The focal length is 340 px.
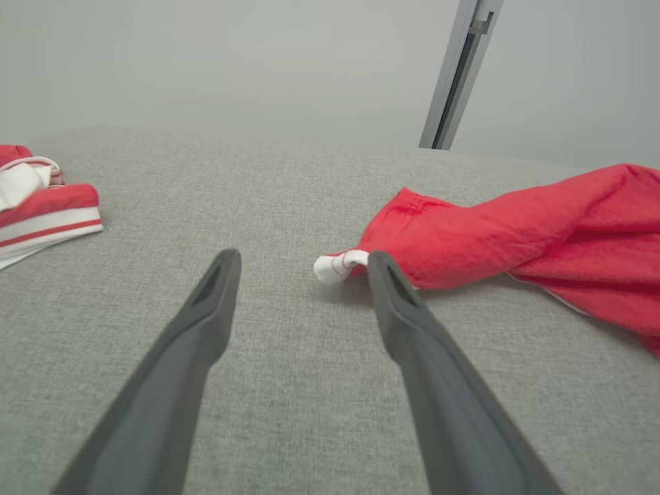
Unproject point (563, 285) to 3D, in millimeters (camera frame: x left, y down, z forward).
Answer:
(-143, 24, 211)

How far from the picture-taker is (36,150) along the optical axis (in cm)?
31.8

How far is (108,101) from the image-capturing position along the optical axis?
0.635m

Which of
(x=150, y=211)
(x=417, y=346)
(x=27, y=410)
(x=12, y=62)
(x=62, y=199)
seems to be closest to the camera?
(x=417, y=346)

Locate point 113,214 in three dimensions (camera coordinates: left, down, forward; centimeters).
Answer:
(15.9, -2.4, 23.7)

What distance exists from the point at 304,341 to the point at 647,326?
18.3 cm

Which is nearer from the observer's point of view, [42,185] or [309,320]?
[309,320]

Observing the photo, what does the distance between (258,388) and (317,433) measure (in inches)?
1.30

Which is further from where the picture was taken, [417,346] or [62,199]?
[62,199]

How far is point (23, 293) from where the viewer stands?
17.8cm

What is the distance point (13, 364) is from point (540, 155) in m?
0.867

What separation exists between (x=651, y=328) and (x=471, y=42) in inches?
23.93

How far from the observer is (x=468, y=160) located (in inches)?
14.51

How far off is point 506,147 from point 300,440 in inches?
29.43

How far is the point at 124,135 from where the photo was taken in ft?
1.161

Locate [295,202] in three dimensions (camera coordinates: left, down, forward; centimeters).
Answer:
(2.8, -3.6, 26.8)

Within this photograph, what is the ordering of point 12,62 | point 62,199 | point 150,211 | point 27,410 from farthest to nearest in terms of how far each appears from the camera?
point 12,62
point 150,211
point 62,199
point 27,410

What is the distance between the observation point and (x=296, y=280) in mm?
204

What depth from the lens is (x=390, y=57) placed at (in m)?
0.598

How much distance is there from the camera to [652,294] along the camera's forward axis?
188 mm

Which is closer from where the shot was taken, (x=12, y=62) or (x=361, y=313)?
(x=361, y=313)

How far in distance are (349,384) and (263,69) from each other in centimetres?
60.9

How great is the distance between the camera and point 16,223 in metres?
0.188
